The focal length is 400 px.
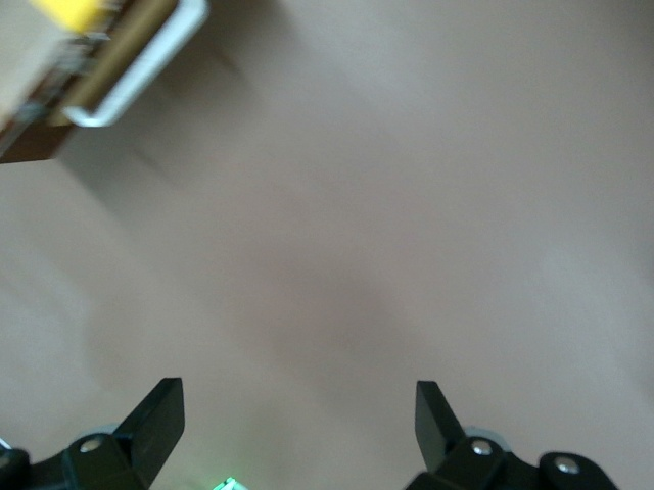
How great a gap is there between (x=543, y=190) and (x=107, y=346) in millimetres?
653

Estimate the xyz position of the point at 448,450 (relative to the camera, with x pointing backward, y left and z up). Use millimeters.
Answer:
(-112, -34, -58)

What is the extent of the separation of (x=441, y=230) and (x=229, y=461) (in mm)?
487

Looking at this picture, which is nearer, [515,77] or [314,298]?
[515,77]

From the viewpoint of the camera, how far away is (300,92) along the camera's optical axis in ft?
1.605

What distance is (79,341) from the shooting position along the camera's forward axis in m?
0.604

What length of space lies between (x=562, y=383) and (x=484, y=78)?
415mm

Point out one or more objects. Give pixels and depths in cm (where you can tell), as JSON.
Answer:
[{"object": "block", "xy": [69, 9]}, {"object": "handle", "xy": [137, 66], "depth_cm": 36.7}]

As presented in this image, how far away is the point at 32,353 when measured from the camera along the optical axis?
24.38 inches

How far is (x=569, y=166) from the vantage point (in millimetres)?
474

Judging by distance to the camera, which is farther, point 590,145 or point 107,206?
point 107,206

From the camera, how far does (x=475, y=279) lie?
1.694ft

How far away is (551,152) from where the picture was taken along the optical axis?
47.3 cm

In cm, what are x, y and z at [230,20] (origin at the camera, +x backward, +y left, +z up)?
(-48.0, 12.1, 27.6)

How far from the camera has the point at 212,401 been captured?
60.1cm

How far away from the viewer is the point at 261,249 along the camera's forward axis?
540mm

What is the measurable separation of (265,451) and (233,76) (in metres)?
0.547

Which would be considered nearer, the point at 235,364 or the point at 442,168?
the point at 442,168
